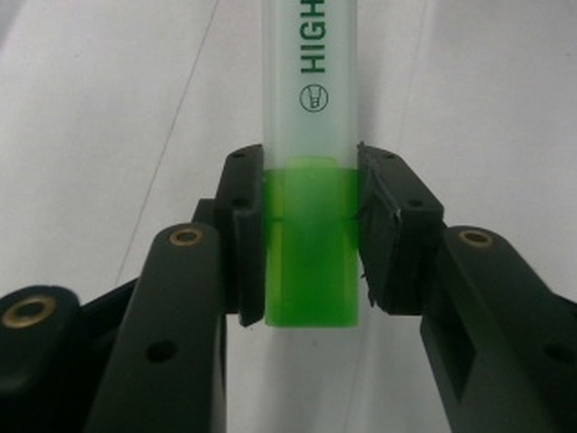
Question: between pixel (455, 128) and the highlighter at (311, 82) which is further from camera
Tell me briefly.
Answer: I think pixel (455, 128).

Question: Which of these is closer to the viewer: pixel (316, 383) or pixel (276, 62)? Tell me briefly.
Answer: Going with pixel (276, 62).

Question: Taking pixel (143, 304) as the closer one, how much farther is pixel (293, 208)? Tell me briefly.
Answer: Something like 2.9cm.

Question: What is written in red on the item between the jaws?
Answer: The writing is dark green, not red.

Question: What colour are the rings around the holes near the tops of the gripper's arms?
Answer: Brass or gold

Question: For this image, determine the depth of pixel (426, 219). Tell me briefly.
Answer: I'd estimate 7.9cm.

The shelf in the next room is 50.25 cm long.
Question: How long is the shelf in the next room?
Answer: The shelf in the next room is 50.25 cm long.

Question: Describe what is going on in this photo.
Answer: A dark two-jawed gripper is holding a highlighter by its green end. The rest of the highlighter's body is pale with dark green printing and runs out of the top of the picture. Behind it is a plain, light surface with a few faint lines.

